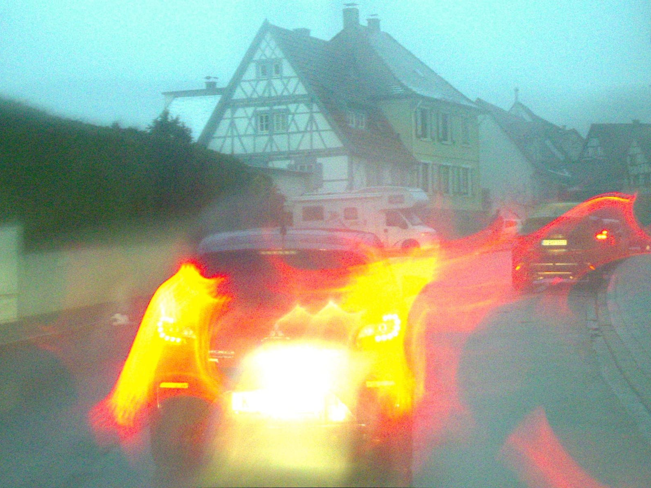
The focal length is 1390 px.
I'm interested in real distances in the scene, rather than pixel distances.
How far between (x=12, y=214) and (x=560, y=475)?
13.6 metres

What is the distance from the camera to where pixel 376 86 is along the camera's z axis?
7107 cm

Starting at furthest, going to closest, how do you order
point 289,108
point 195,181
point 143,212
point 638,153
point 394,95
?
point 394,95, point 289,108, point 638,153, point 195,181, point 143,212

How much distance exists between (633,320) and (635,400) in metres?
8.92

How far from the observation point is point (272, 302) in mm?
7789

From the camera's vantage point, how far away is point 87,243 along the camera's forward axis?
2385cm

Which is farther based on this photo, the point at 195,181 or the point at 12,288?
the point at 195,181

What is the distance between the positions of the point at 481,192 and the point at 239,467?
71146 millimetres

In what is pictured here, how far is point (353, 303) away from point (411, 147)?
204 ft

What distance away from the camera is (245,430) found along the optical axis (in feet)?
25.1

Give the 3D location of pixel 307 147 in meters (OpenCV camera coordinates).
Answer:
(-0.85, -4.44, 64.70)

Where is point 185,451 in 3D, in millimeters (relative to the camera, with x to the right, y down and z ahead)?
(-769, 1132, 7646)

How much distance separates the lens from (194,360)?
306 inches

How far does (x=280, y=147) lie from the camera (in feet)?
214

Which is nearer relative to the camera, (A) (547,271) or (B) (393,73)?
(A) (547,271)

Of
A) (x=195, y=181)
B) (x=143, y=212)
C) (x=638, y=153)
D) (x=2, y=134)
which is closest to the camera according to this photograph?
(x=2, y=134)

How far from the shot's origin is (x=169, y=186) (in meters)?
27.2

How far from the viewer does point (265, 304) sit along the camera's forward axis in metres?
7.80

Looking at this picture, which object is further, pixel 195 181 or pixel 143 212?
pixel 195 181

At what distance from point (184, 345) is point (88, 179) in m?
15.9

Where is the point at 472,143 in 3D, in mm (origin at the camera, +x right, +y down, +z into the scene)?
(8077, -5506, 76732)

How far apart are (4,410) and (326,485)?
42.9 ft

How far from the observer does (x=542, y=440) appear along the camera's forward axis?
9.72m
